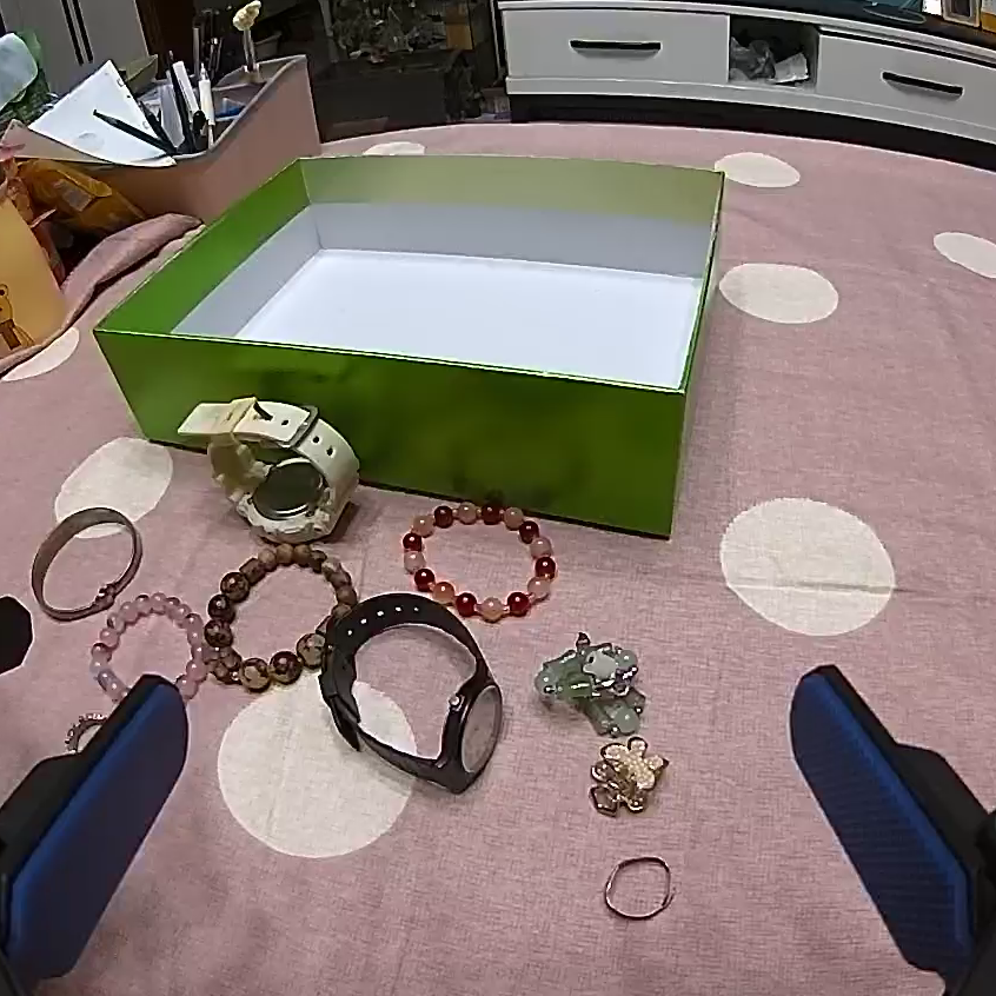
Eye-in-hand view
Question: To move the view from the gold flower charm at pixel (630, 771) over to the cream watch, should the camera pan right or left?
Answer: Left.

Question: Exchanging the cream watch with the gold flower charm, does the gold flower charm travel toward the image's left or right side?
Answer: Left.

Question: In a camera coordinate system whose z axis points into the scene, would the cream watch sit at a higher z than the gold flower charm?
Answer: Yes.

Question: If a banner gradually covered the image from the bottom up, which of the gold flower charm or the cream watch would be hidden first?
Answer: The gold flower charm.

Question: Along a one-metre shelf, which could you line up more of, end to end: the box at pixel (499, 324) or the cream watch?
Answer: The cream watch.

